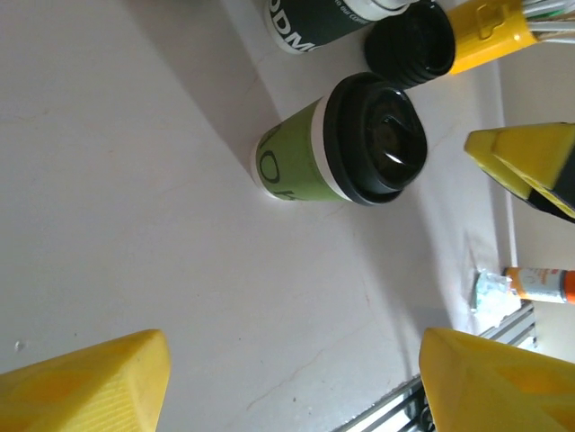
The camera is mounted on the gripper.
end effector tip to the cup at x=350, y=148 distance: 6 inches
